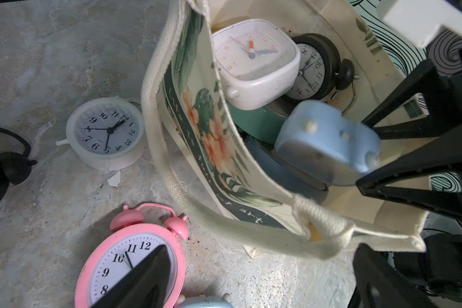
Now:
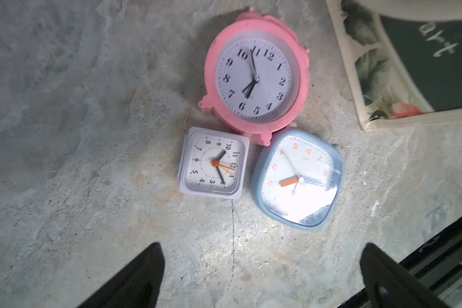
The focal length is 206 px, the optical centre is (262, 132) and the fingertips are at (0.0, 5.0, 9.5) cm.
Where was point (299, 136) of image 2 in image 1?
out of view
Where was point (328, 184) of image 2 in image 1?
out of view
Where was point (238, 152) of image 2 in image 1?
out of view
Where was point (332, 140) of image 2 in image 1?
[228, 282]
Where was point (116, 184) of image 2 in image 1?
out of view
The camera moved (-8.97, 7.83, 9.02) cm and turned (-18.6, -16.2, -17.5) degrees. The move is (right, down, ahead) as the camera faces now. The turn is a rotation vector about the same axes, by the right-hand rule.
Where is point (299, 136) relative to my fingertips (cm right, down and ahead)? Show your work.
In image 1: out of view, so can't triangulate
Depth by eye ~ 21.8 cm
Right of the camera = (x - centre x) * depth / focal length = (299 - 262) * 21.8 / 206 = 3.9 cm
Down from the camera = (y - centre y) * depth / focal length = (136 - 132) * 21.8 / 206 = 0.4 cm
Offset = (right, down, depth) - fingertips = (3.9, 0.4, 21.8) - (0.0, 5.0, 9.5) = (3.9, -4.6, 12.3) cm
Would closing now pinch that exact spot? no
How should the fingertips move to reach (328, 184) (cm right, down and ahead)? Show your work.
In image 1: out of view, so can't triangulate
Depth by eye ~ 23.4 cm
Right of the camera ~ 7.5 cm
Down from the camera ~ 5.5 cm
Offset = (right, down, depth) - fingertips = (7.5, 5.5, 23.4) - (0.0, 5.0, 9.5) = (7.5, 0.5, 13.9) cm
Would closing now pinch that exact spot? no
